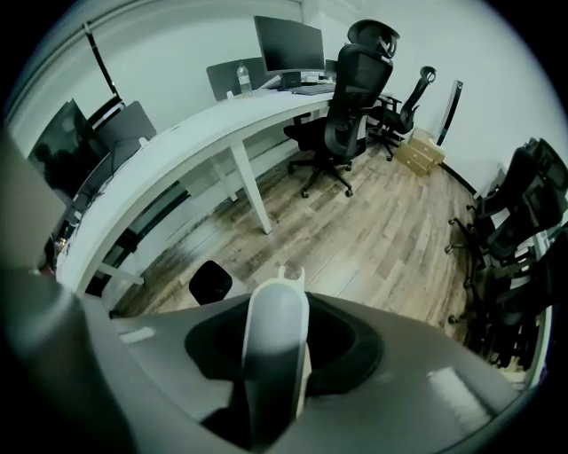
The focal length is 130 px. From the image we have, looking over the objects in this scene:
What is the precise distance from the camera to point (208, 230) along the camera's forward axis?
107.4cm

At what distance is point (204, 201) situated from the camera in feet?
3.822

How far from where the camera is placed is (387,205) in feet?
3.300

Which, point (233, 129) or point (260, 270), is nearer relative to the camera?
point (233, 129)

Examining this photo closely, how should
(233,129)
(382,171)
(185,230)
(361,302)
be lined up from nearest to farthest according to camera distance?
(233,129)
(361,302)
(185,230)
(382,171)

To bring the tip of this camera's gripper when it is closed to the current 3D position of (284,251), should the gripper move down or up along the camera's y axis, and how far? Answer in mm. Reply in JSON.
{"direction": "down", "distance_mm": 116}

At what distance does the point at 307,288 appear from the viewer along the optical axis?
2.563 feet

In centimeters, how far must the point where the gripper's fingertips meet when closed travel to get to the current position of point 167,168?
40.1

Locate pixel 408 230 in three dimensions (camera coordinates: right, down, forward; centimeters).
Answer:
(103.0, 3.2, 86.5)

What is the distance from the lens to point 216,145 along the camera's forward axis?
1.146 feet

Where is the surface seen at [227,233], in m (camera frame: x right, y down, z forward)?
(-0.457, 0.053, 1.037)

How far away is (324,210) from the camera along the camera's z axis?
104.3cm

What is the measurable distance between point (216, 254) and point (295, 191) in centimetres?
84.4

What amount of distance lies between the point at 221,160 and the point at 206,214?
1.759 ft

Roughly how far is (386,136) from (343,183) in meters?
1.409

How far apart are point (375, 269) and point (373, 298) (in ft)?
0.641

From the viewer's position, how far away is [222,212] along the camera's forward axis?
45.53 inches

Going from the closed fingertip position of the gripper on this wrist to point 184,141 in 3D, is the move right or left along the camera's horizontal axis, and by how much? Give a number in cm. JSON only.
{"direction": "left", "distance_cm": 31.4}

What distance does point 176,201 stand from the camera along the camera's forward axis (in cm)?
115.1

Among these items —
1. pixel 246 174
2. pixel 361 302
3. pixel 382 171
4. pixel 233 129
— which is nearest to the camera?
pixel 233 129

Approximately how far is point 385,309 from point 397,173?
1426 millimetres

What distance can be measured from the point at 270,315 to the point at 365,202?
1225mm

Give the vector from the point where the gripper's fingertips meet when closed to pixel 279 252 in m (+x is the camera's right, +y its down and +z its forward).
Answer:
(-0.026, 0.123, 0.813)

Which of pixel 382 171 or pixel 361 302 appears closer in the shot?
pixel 361 302

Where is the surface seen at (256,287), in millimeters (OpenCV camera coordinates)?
(-181, 395, 815)

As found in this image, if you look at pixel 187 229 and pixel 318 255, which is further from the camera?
pixel 187 229

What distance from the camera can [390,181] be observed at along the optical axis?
1.142m
